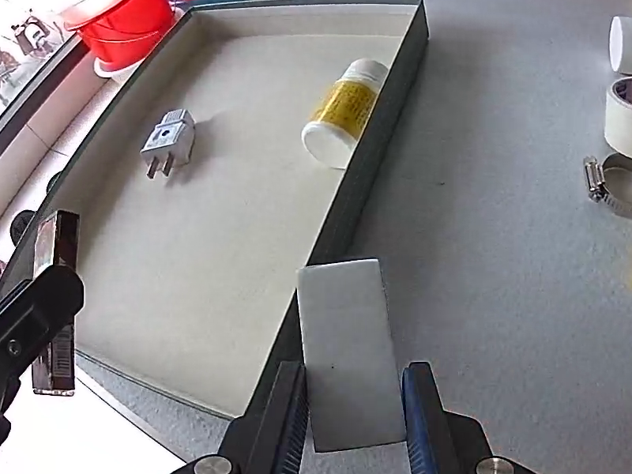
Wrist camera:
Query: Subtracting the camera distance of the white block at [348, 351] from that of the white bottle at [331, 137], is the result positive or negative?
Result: positive
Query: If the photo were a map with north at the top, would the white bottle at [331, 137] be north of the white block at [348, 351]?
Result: yes
